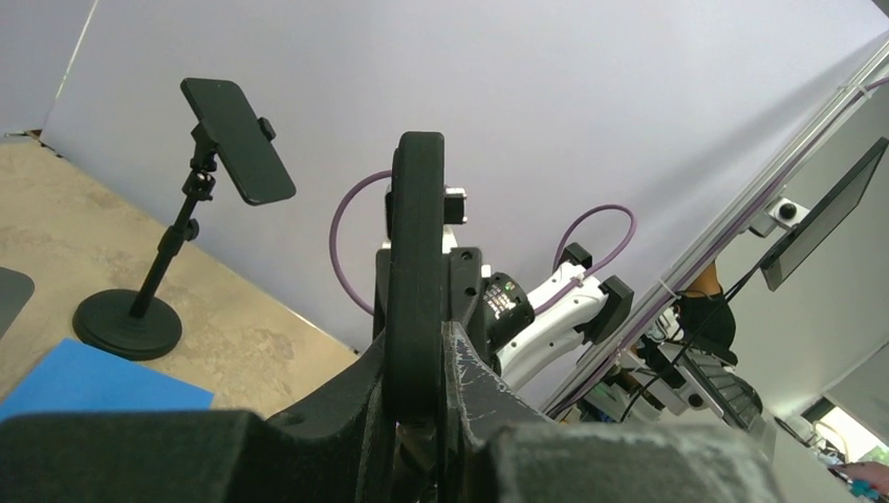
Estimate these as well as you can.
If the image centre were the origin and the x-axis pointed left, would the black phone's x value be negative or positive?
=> positive
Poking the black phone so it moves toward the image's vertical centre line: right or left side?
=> left
